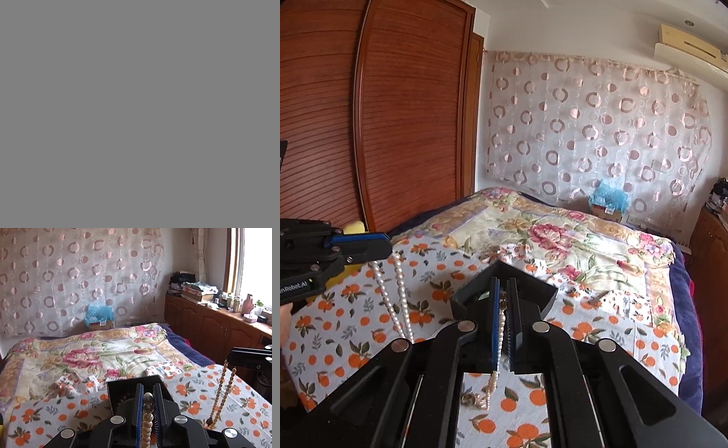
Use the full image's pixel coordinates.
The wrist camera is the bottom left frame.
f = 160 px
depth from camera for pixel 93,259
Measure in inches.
69.8 in
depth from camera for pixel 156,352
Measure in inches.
46.2 in
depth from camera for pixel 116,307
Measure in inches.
83.7 in
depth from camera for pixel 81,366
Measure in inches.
38.5 in
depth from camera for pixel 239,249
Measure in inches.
59.7 in
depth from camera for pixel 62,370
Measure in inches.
36.5 in
